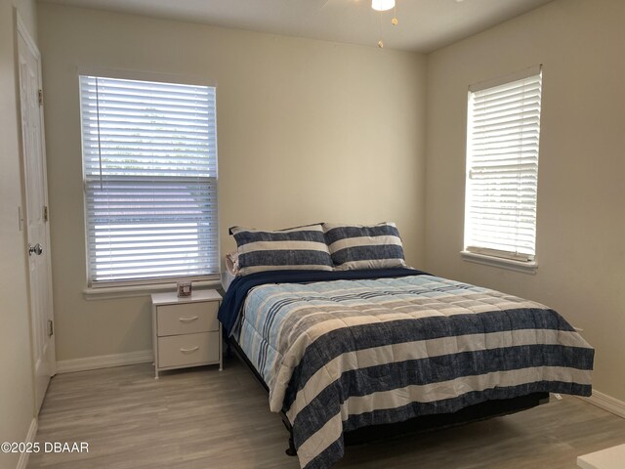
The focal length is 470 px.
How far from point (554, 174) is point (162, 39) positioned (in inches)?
117

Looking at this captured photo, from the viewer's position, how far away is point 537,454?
7.75ft

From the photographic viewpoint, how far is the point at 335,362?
200cm

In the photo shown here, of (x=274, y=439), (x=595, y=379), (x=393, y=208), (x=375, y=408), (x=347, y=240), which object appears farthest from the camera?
(x=393, y=208)

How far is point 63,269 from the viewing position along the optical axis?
341 cm

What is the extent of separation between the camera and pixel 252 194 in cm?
387

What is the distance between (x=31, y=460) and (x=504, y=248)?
329 centimetres

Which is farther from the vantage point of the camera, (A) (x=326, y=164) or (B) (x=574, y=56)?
(A) (x=326, y=164)

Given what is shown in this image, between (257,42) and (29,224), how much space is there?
2191mm

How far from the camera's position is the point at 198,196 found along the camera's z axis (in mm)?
3744

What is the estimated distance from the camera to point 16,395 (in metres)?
2.11

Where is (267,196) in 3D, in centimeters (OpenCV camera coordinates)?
(-37, -31, 392)

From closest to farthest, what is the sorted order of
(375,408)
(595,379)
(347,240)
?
(375,408) < (595,379) < (347,240)

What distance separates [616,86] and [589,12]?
523 mm

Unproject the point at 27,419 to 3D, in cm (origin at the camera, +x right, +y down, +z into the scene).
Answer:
(-142, 92, 237)

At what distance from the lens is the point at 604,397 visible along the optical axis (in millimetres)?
2904

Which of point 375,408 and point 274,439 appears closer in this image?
point 375,408

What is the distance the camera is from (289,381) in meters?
2.10

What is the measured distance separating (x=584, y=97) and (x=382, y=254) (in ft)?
5.56

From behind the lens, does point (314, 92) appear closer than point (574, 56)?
No

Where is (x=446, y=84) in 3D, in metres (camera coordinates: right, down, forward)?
(1.18, -1.32, 4.18)

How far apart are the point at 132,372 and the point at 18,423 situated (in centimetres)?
130

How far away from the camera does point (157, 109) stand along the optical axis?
3.58 metres
